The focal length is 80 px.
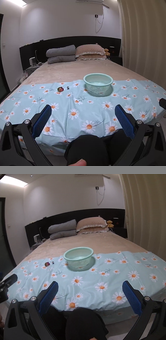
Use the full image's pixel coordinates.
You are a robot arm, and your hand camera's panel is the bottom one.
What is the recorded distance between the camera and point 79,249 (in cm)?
63.5

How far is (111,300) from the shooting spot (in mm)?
279

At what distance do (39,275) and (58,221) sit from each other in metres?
1.828

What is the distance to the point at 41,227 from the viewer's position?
1.966 metres

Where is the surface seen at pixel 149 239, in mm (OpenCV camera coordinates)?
(1070, -307, 939)

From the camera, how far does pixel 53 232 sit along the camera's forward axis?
5.353ft

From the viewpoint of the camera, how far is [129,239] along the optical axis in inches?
65.37

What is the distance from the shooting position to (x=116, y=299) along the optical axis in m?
0.278

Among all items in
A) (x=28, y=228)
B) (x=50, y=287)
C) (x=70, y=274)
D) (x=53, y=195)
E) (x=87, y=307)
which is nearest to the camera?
(x=50, y=287)

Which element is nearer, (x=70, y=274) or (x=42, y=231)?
(x=70, y=274)

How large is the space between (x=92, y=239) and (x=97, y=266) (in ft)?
2.319

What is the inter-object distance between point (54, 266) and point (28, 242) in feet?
7.587

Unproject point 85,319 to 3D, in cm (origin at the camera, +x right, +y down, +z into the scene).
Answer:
(0.4, 21.2, 20.7)

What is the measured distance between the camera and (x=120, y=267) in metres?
0.440

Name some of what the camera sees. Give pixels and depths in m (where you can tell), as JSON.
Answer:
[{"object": "small dark ring", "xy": [52, 262]}, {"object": "mint green mesh basket", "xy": [78, 257]}, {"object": "daisy-print cloth", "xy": [89, 276], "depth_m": 0.417}]

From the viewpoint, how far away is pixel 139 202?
3.129ft

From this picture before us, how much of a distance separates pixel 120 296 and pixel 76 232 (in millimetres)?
1597

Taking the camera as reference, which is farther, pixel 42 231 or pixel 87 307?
pixel 42 231
